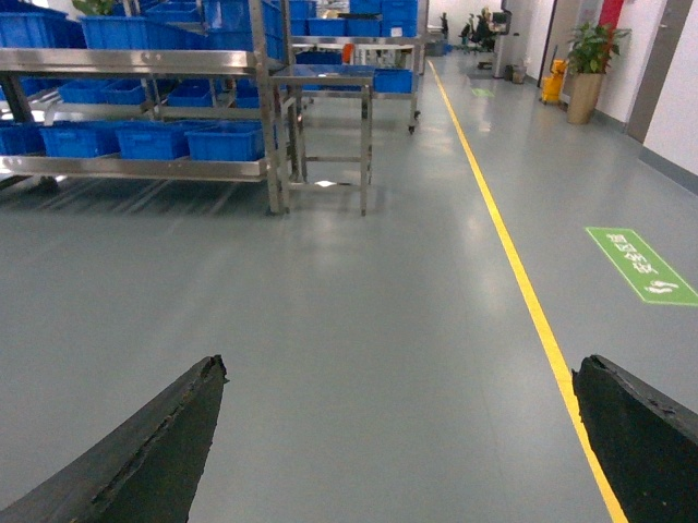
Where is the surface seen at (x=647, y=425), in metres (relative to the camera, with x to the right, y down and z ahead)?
(0.053, 0.028, 0.079)

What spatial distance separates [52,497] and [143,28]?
8.340 ft

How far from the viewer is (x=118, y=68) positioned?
6.904 ft

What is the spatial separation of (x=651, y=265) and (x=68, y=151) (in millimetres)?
3161

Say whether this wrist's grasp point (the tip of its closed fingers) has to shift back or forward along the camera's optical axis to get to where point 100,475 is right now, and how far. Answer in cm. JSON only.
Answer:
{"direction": "back", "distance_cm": 3.8}

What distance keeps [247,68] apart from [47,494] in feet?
7.633

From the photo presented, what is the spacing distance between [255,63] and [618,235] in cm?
214.0

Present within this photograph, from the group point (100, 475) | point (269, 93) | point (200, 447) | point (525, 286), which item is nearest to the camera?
point (100, 475)

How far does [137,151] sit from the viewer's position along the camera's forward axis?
2.407 meters

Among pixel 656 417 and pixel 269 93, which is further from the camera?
pixel 269 93

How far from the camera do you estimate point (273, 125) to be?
2.366 metres

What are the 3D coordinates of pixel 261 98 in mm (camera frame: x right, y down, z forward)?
(-486, -898, 2244)

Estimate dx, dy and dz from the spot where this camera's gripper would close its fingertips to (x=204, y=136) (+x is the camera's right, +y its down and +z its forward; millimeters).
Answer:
(-807, -742, 2200)

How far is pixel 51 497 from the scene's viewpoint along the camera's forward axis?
6.0cm

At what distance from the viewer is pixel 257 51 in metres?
2.136

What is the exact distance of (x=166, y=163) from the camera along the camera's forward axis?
2.354m

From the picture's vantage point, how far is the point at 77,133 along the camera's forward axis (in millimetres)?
2417

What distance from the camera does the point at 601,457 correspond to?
9.1cm

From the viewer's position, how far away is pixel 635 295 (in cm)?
189.9

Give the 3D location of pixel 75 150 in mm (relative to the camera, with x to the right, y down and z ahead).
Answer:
(-1580, -690, 2457)

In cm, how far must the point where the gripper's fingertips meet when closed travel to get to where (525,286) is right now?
200.9

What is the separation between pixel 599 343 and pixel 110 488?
1836 mm

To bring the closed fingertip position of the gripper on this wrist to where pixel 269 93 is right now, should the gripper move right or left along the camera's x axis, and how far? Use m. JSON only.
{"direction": "left", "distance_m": 0.455}

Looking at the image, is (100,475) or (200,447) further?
(200,447)

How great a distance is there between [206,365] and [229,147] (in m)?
2.410

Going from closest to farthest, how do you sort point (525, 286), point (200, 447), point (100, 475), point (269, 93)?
point (100, 475), point (200, 447), point (525, 286), point (269, 93)
